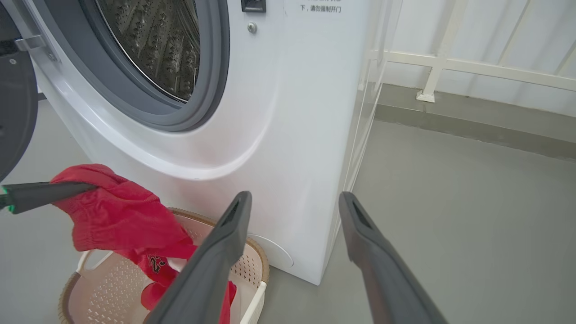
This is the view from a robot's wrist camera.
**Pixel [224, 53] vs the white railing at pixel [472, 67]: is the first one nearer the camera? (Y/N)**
Y

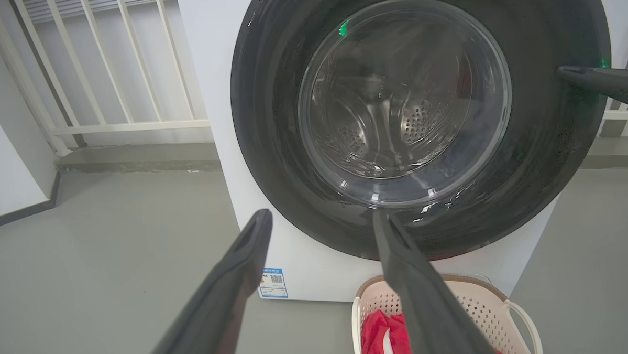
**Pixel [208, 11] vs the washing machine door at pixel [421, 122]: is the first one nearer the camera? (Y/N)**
Y

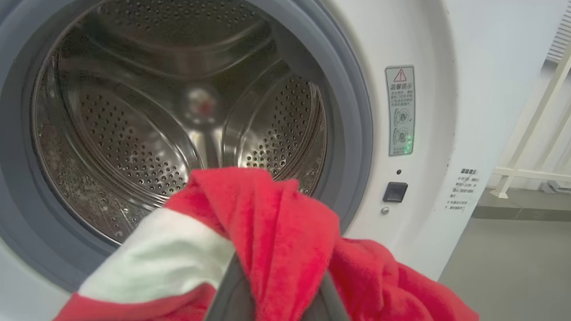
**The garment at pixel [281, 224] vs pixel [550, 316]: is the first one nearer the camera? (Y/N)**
Y

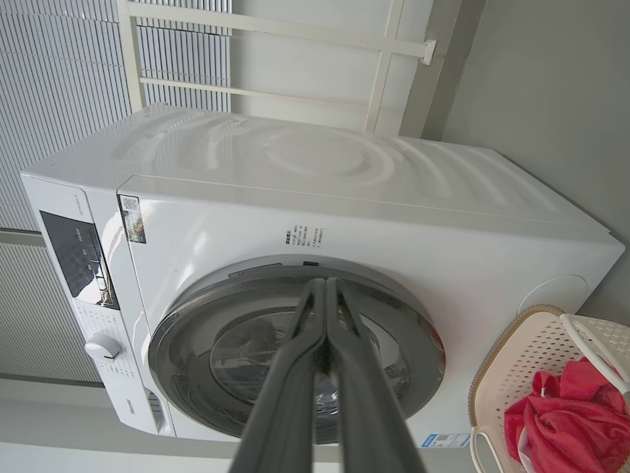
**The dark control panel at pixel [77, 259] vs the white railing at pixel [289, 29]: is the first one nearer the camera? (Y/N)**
Y

